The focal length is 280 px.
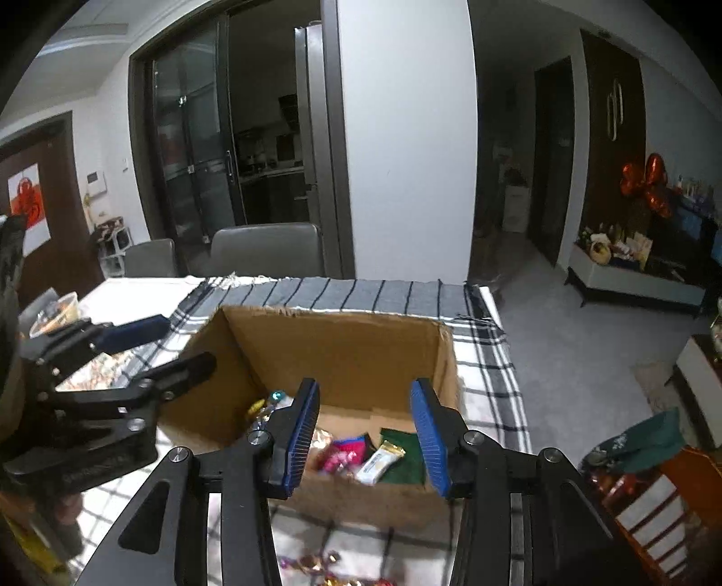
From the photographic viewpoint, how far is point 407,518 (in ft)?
0.539

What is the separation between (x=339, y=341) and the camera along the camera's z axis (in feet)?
0.867

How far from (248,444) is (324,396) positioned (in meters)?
0.259

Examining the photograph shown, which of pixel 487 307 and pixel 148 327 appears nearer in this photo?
pixel 148 327

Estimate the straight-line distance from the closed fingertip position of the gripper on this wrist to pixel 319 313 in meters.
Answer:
0.137

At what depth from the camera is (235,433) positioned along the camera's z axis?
0.955ft

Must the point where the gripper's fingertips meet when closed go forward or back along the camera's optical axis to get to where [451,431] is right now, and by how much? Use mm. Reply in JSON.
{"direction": "back", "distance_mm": 50}

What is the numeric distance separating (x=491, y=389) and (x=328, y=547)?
11.31 inches

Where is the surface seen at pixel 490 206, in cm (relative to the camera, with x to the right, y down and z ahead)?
(156.2, -130.7, 306.4)

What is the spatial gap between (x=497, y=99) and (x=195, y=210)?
351.9cm

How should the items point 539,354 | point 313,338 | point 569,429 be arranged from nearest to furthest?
point 313,338 → point 569,429 → point 539,354

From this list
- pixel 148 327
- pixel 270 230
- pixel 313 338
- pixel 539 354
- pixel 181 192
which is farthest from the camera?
pixel 181 192

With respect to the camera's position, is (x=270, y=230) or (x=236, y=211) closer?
(x=270, y=230)

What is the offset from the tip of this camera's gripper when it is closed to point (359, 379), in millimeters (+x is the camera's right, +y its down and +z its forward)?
(-7, 38, 162)

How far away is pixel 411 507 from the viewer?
139 mm

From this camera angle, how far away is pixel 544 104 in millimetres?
1862

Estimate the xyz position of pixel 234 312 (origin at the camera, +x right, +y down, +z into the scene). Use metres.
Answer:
(-0.137, 0.002, 0.270)

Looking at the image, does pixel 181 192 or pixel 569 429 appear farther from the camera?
pixel 181 192

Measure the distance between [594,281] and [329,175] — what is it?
77.18 inches

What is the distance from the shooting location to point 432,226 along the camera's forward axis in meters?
1.282

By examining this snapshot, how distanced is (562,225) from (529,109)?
161.3 cm

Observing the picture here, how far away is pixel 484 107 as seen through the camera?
2.550 meters

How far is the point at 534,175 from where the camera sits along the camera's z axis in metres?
2.539

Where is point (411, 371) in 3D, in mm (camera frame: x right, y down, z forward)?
(46, 61, 271)

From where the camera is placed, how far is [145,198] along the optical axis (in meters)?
1.433

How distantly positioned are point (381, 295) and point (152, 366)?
1.597 ft

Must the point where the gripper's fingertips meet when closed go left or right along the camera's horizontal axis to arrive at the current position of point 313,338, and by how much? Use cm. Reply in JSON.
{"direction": "left", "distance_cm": 5.2}
